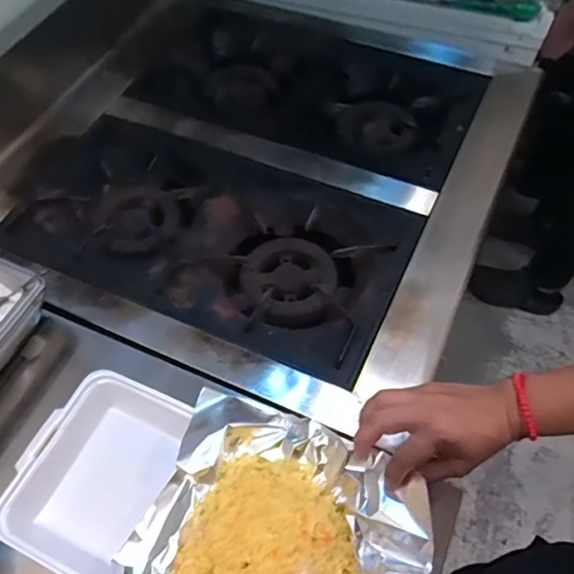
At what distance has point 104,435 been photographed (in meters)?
0.53

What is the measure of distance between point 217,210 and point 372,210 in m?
0.22

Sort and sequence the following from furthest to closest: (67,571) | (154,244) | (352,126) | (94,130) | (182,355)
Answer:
(352,126)
(94,130)
(154,244)
(182,355)
(67,571)

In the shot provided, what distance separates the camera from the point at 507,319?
5.217 ft

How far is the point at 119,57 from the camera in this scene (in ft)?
3.06

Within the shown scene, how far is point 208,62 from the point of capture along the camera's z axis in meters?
0.98

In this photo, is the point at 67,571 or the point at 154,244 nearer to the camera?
the point at 67,571

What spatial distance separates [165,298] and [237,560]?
357mm

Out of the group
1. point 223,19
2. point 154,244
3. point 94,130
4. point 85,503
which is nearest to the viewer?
point 85,503

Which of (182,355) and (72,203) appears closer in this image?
(182,355)

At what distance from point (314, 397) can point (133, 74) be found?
676 mm

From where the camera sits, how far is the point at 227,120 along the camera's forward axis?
90.0cm

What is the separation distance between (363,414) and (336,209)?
1.238 ft

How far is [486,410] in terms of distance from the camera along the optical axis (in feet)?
1.49

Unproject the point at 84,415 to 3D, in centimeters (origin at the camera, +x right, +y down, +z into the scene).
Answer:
(-21.8, 13.8, 52.6)

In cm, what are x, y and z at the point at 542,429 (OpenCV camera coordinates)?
(21.3, 12.1, 43.8)

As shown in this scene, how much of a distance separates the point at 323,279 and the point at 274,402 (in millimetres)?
227

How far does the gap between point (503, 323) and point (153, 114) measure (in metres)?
1.17

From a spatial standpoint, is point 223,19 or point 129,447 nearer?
point 129,447

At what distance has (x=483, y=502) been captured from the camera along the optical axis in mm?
1280

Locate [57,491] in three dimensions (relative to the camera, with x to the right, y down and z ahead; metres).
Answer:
(-0.233, 0.207, 0.485)

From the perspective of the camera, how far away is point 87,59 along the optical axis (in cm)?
92.9

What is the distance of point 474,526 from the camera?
4.067 feet
